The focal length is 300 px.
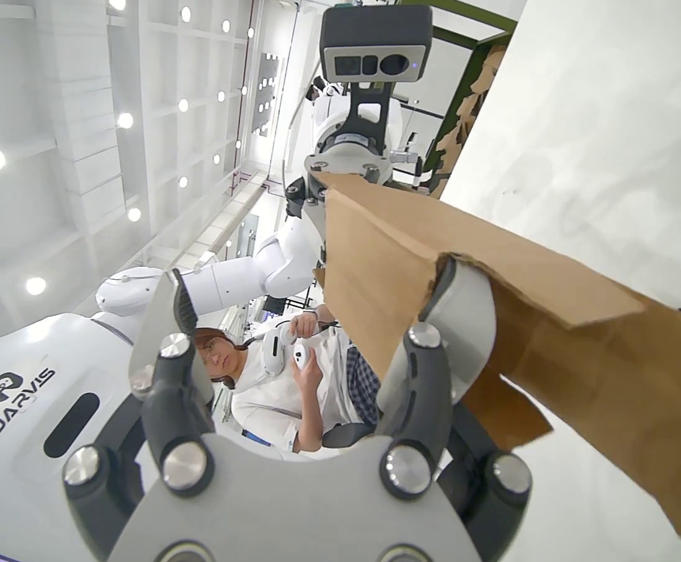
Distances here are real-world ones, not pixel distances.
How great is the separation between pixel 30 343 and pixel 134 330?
0.492 ft

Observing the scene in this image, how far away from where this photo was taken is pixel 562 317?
0.260 feet

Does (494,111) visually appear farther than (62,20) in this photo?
No

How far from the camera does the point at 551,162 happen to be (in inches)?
13.21

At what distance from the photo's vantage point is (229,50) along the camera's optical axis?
16.984ft

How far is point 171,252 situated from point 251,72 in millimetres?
4293

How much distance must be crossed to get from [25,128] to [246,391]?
4.179 meters

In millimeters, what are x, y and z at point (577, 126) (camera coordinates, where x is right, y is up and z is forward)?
(249, 160, 305)

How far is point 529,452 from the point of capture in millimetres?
289

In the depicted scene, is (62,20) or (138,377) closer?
(138,377)

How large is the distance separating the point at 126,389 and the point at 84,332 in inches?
3.94

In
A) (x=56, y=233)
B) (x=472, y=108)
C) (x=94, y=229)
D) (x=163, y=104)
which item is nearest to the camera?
(x=472, y=108)

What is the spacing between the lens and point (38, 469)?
24.0 cm

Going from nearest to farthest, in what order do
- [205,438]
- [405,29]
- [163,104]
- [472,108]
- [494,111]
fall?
[205,438] < [405,29] < [494,111] < [472,108] < [163,104]

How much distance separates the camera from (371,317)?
0.450 feet

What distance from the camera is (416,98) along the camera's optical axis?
1.268m

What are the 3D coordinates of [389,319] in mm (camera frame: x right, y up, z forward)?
(19, -15, 127)

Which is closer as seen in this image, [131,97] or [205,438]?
[205,438]

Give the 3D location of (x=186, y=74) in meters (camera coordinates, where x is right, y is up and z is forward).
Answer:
(-2.562, 3.463, 4.362)

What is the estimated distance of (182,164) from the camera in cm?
492.7

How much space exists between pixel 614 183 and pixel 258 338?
1012 mm

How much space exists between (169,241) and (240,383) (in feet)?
16.789

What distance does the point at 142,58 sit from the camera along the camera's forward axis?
3.495 metres
